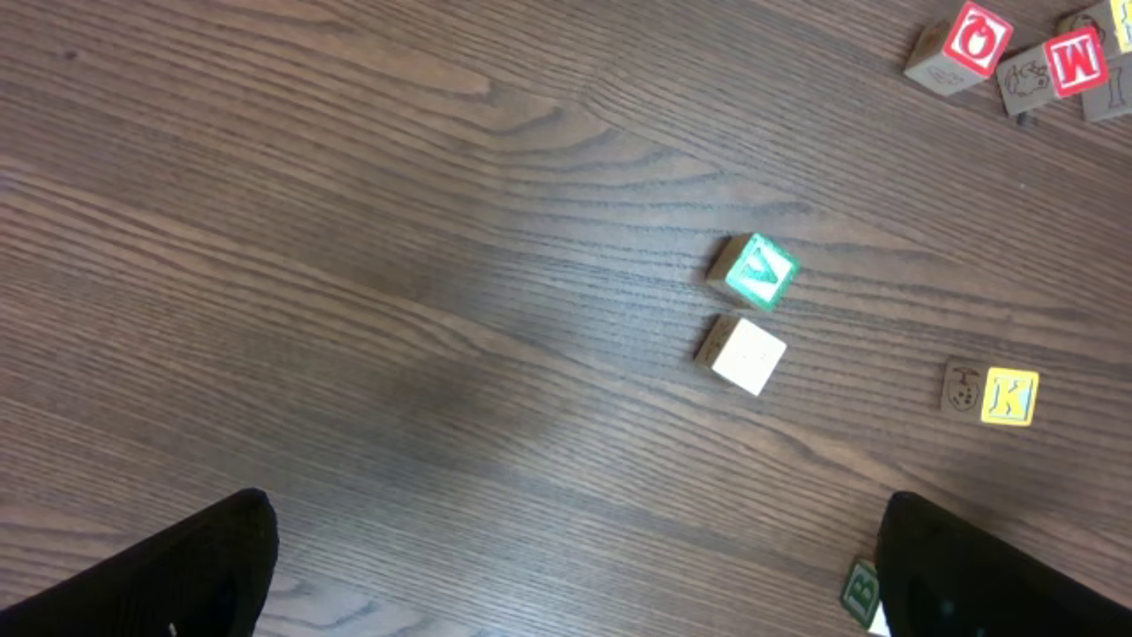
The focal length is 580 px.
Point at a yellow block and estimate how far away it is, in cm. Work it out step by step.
Location: (1012, 383)
Edges: (1006, 423), (1013, 371)
Apparent size = sqrt((1013 - 1006)^2 + (423 - 371)^2) = 52 px
True size: about 2.8 cm
Distance from the camera = focal length * true size / apparent size = 580 * 2.8 / 52 = 31.2 cm
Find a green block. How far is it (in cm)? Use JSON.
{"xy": [858, 604], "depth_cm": 31.4}
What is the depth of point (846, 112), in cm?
31.6
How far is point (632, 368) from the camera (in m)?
0.314
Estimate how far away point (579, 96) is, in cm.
30.2
